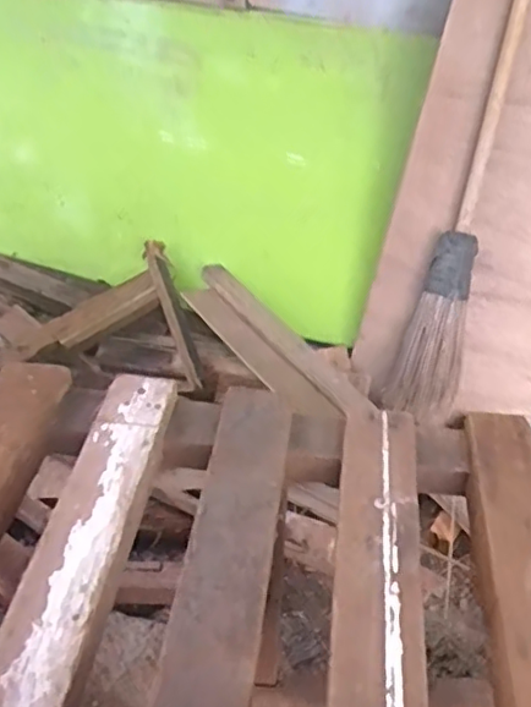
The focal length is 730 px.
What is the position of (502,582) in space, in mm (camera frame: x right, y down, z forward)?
(166, 161, 491)

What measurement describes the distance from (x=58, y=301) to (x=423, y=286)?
66.2cm

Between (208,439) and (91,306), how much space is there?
2.277ft

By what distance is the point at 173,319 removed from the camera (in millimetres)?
1312

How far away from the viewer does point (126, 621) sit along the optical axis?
3.114ft

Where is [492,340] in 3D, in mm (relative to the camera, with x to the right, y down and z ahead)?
(378, -21, 1197)

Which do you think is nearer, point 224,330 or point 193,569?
point 193,569

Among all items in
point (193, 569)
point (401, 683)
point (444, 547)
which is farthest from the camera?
point (444, 547)

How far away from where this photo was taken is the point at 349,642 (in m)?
0.447

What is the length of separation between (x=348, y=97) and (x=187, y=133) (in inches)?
12.34

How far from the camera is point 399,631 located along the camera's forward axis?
0.457m

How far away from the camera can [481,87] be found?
1.149 metres

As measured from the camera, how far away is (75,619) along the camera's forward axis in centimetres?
45.6

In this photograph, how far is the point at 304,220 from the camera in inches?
54.05

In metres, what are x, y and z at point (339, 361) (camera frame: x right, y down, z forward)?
(0.125, 0.014, 1.221)

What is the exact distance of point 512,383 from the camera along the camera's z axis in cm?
119.2

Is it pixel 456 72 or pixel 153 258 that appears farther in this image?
pixel 153 258

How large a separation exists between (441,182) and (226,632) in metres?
0.896

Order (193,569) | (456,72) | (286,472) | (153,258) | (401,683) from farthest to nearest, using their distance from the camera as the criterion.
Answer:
(153,258)
(456,72)
(286,472)
(193,569)
(401,683)

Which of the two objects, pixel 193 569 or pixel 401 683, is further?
pixel 193 569

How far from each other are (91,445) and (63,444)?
0.113ft

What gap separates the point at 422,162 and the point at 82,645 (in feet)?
3.121

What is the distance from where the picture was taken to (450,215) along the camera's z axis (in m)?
1.178
